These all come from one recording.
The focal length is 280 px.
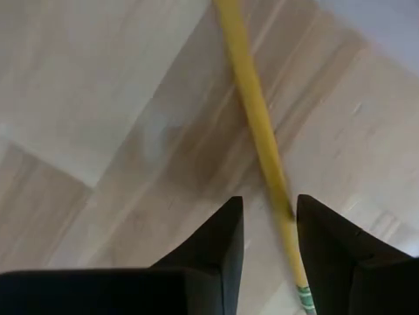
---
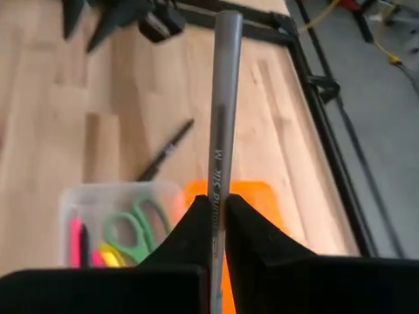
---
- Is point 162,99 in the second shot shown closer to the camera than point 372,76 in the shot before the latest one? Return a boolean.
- False
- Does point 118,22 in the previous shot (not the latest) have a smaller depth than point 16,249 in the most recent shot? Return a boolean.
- True
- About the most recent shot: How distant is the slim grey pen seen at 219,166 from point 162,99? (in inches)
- ~14.0 in
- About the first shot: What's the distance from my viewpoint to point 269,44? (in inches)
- ~4.0 in
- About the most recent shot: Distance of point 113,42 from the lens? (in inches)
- ~17.4 in
